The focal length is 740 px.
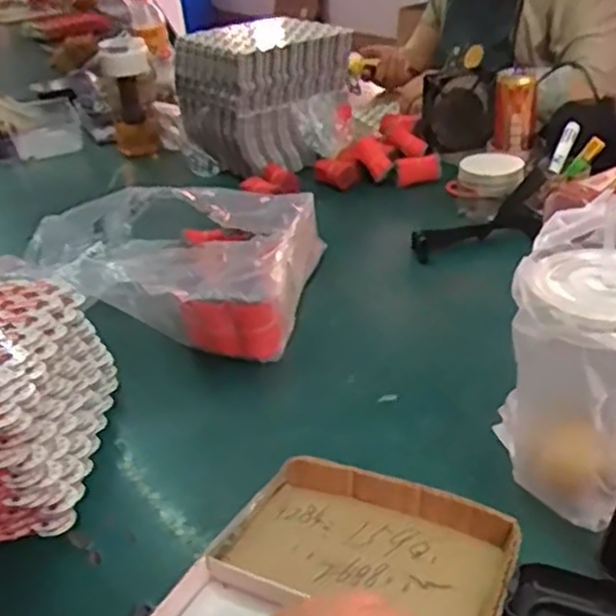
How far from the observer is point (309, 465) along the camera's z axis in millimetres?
553

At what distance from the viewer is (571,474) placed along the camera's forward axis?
505mm

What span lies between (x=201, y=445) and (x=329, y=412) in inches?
4.89

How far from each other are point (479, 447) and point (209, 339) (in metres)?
0.293

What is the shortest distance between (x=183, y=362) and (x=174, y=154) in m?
0.701

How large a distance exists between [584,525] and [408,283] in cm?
41.2

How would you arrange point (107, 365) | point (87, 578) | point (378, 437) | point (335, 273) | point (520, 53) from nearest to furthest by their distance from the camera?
point (87, 578), point (378, 437), point (107, 365), point (335, 273), point (520, 53)

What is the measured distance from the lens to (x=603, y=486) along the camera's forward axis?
1.629 feet

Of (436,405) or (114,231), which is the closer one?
(436,405)

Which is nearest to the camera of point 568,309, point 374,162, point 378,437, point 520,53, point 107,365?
point 568,309

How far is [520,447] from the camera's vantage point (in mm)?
522

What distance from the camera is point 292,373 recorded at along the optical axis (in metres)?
0.732

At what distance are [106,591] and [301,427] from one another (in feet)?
0.717

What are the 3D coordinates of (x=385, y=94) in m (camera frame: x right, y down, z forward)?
(0.152, -0.410, 1.492)

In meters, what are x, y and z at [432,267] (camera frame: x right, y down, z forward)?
(0.147, -0.046, 0.883)

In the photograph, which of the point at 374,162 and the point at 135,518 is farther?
the point at 374,162

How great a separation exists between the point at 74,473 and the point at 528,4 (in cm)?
110.1

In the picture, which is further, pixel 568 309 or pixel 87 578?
pixel 87 578

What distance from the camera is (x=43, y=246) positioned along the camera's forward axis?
3.205 ft

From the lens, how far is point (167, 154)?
137.4cm

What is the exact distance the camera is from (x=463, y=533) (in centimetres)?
49.9

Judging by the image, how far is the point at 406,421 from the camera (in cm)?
63.3

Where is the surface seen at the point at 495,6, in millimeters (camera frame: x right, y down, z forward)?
(340, -538, 1401)
